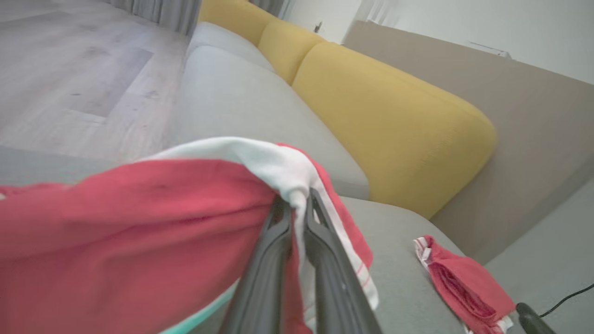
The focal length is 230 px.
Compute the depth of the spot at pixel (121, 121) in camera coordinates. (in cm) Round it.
93
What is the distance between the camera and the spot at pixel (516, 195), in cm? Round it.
70
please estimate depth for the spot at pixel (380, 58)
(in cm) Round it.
132
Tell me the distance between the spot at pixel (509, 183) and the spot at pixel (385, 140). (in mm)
423
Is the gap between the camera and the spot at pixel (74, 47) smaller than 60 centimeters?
no
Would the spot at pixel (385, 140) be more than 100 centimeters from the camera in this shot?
no
